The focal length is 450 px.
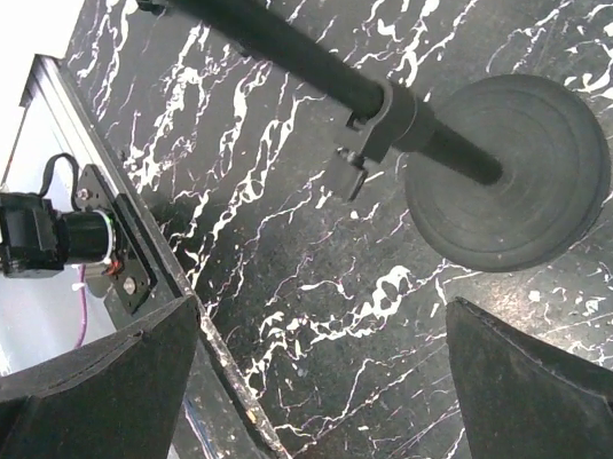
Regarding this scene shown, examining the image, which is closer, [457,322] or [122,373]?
[122,373]

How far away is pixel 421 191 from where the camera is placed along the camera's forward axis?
0.996ft

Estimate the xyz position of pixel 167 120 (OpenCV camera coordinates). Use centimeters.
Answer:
(-14.6, -11.4, 48.3)

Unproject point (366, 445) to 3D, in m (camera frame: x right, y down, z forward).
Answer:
(0.046, 0.167, 0.338)

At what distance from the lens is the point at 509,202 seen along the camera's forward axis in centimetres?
26.7

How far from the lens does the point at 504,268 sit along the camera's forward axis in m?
0.270

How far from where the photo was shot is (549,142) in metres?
0.253

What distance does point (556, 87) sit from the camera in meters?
0.250

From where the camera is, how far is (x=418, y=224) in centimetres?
30.6

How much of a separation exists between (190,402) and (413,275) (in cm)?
30.7

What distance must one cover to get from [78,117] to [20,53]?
0.143 m

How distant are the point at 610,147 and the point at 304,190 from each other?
8.39 inches

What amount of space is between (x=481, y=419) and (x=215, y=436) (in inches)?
16.09

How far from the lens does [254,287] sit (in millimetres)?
409

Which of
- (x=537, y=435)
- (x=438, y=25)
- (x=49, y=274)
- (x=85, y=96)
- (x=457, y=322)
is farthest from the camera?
(x=85, y=96)

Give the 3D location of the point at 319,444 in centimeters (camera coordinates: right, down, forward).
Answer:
(1.1, 18.0, 36.8)

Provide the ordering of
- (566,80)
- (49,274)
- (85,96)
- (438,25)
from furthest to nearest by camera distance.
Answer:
1. (85,96)
2. (49,274)
3. (438,25)
4. (566,80)

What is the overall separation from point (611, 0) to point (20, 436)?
303mm

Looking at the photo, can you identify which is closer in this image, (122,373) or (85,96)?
(122,373)

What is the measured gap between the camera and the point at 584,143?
0.241 m

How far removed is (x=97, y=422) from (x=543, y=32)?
11.24 inches

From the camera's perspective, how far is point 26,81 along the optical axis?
689 millimetres

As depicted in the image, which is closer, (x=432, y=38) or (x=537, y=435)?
(x=537, y=435)
